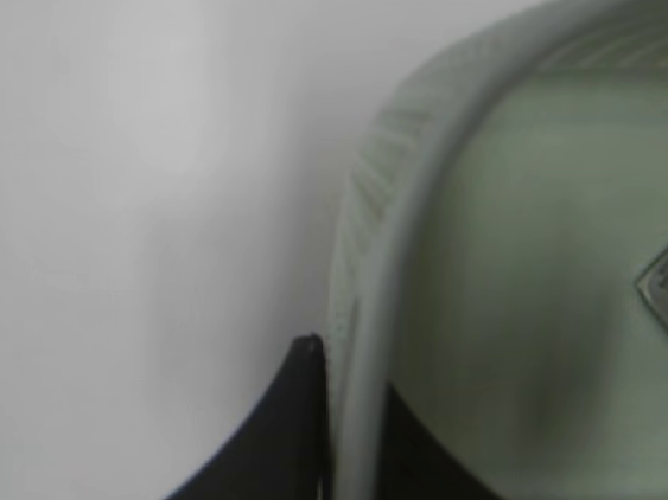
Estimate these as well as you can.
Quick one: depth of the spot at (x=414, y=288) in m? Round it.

0.19

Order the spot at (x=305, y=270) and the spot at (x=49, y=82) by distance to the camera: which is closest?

spot at (x=49, y=82)

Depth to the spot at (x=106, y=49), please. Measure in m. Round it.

0.21

